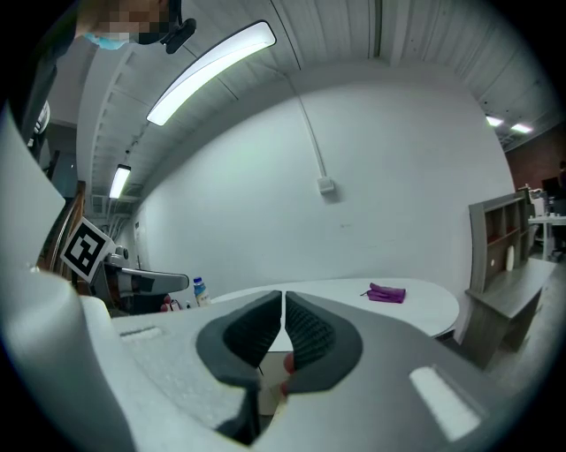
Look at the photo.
[INFO] point x=193, y=174 distance to camera (millimeters): 1289
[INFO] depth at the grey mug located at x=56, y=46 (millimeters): Not visible.
[INFO] deeper object, point x=183, y=235 vs the table located at x=347, y=290: point x=183, y=235
[INFO] point x=402, y=195 distance to camera (millimeters): 649
